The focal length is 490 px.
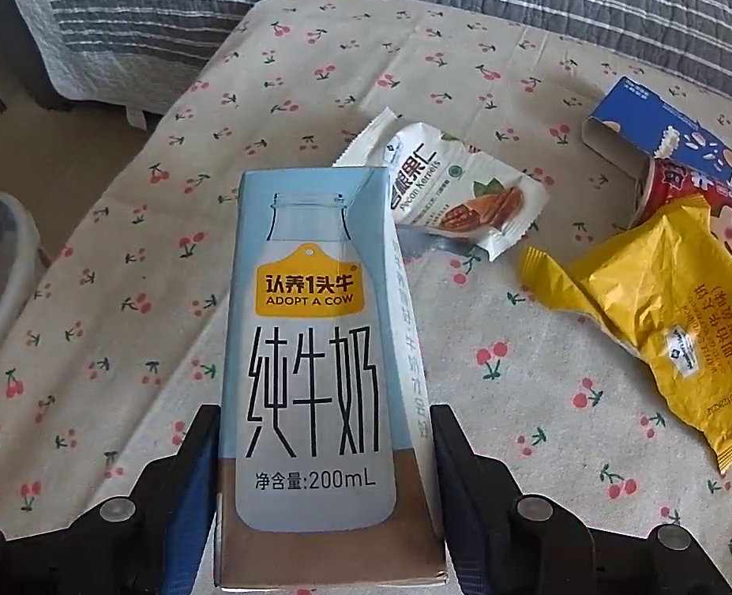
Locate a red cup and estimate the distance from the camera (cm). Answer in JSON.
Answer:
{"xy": [718, 220], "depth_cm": 17.9}

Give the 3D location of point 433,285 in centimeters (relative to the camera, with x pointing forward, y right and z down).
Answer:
(21.9, 3.0, -0.5)

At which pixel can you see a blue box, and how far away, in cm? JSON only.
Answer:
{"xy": [664, 132], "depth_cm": 23.2}

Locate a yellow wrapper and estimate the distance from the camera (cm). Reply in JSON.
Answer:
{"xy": [677, 316], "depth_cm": 18.5}

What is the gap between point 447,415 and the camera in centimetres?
10.6

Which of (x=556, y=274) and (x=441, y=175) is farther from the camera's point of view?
(x=441, y=175)

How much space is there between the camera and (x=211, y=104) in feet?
0.978

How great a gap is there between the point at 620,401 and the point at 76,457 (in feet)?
0.796

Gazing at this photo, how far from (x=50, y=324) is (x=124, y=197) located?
0.088 metres

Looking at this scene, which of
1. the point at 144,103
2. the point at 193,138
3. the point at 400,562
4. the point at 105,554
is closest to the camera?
the point at 105,554

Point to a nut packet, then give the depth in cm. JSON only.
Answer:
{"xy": [449, 197], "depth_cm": 23.5}

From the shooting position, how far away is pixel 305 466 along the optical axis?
3.74 inches

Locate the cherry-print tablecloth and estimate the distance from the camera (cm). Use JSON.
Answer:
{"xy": [245, 94], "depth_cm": 29.9}

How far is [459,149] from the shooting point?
0.781 feet

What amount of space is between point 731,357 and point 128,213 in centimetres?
32.2

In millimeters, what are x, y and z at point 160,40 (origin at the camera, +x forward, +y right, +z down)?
(500, -247, -318)

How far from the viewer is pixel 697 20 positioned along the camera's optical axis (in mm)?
273

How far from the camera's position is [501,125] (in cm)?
26.7

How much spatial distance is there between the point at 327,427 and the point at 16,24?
903 mm

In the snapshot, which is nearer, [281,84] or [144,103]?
[281,84]

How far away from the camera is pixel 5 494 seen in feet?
0.575

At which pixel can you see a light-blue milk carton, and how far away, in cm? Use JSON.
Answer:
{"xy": [320, 353], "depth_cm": 10.8}

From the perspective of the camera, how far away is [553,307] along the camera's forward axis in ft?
0.665
